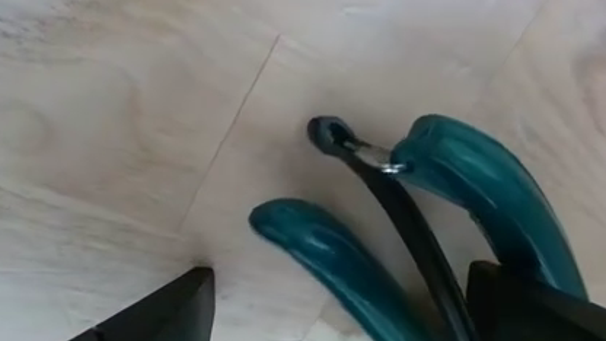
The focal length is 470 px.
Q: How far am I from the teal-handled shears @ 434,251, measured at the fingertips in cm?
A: 2.6 cm
